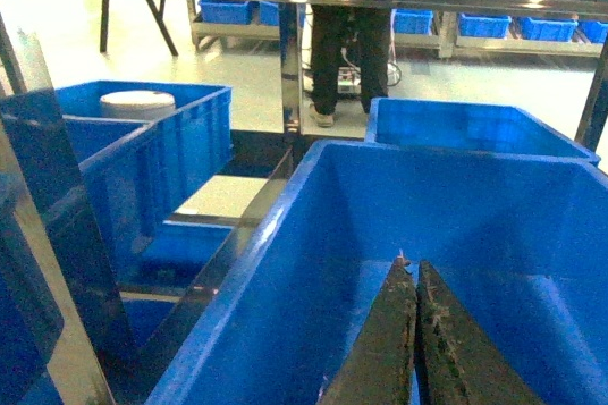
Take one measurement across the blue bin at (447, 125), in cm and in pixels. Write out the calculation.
Actual span ≈ 33.7 cm
Opposite edges: (368, 117), (565, 137)
Span in pixels = √((565 − 368)² + (137 − 117)²) = 198 px
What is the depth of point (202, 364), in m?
0.228
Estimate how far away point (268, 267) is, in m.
0.336
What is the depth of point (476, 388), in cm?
6.4
